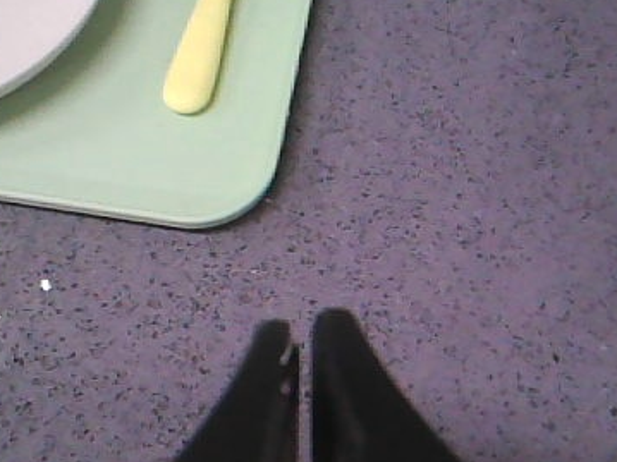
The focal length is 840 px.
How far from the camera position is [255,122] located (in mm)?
375

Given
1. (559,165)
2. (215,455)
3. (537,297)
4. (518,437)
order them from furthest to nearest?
(559,165), (537,297), (518,437), (215,455)

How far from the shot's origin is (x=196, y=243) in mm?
352

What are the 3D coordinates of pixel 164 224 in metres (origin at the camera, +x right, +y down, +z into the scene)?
(-0.059, -0.003, 0.344)

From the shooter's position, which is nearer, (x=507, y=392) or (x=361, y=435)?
(x=361, y=435)

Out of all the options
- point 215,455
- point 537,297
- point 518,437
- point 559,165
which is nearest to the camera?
point 215,455

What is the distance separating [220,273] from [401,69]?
0.436ft

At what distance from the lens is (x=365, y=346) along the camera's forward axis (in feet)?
0.342

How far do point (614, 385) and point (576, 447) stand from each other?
0.096ft

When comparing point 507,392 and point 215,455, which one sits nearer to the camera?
point 215,455

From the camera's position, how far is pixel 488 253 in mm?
352

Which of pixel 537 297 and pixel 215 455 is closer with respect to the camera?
pixel 215 455

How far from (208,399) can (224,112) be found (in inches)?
5.07

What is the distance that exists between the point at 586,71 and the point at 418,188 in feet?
0.350

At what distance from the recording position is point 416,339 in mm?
335

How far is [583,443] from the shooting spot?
318mm

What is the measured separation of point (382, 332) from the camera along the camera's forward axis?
336 millimetres

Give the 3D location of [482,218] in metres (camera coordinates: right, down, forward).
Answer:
(0.073, -0.005, 0.360)

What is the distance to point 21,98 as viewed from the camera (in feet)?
1.248

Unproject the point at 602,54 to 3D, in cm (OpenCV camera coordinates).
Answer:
(14.1, -8.5, 40.3)

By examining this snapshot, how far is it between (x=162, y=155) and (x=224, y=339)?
8.8 cm

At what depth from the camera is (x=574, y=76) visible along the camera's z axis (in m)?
0.396

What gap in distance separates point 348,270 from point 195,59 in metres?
0.122
